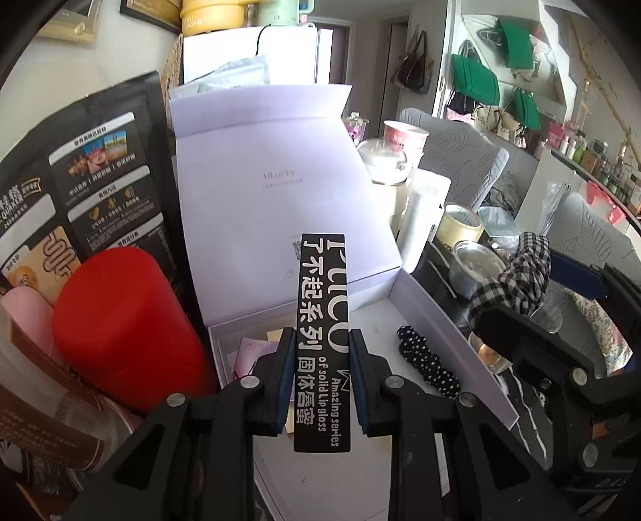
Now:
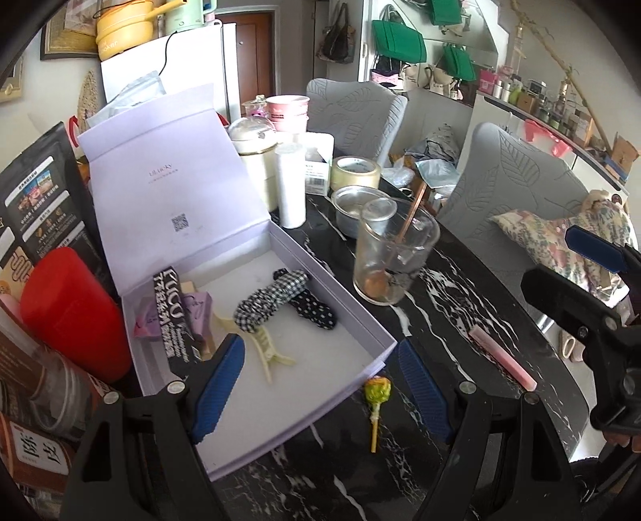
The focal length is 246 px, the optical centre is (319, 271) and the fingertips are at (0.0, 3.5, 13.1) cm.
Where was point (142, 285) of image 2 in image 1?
[243, 319]
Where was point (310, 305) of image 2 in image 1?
[440, 373]
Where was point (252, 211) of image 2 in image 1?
[386, 253]
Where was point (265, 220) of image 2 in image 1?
[397, 266]
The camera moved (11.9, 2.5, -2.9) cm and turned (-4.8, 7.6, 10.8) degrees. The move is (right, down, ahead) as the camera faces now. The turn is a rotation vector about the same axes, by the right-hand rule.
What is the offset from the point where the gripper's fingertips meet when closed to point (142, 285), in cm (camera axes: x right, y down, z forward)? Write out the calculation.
In image 1: (243, 319)
Lens distortion: too large to triangulate
Depth by eye ≈ 23.9 cm
Right of the camera ≈ -21.2 cm
Down from the camera ≈ 1.7 cm
Offset = (right, down, depth) - fingertips = (-21.2, 1.7, 23.9) - (0.0, 3.5, 13.1) = (-21.2, -1.8, 10.8) cm
Would the fingertips close on that exact spot? no
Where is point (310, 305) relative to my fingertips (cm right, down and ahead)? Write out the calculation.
In image 1: (440, 373)
Lens distortion: too large to triangulate
Depth by eye ≈ 27.1 cm
Right of the camera = (x - centre x) * depth / focal length = (310 - 319) * 27.1 / 246 = -1.0 cm
Down from the camera = (y - centre y) * depth / focal length = (305 - 271) * 27.1 / 246 = 3.7 cm
Offset = (right, down, depth) - fingertips = (-1.0, 3.7, 27.1) - (0.0, 3.5, 13.1) = (-1.0, 0.2, 14.0) cm
Would the fingertips close on that exact spot? no
